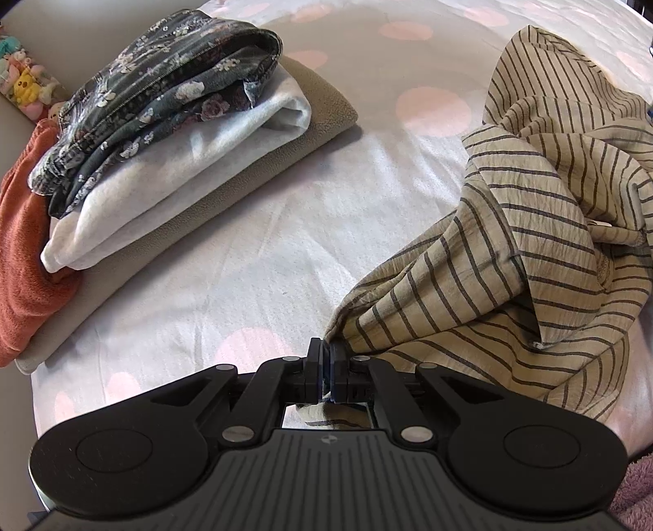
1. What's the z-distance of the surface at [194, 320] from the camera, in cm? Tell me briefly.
It's roughly 22.7 centimetres from the lens.
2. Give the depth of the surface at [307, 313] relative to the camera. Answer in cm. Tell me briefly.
Somewhere near 20.6 centimetres.
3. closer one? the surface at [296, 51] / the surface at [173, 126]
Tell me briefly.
The nearer one is the surface at [173, 126].
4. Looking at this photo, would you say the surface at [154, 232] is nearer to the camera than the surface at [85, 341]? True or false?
true
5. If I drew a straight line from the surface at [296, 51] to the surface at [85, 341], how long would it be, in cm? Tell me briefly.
The distance is about 44.2 centimetres.
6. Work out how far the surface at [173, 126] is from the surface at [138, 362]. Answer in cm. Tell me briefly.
20.5 centimetres
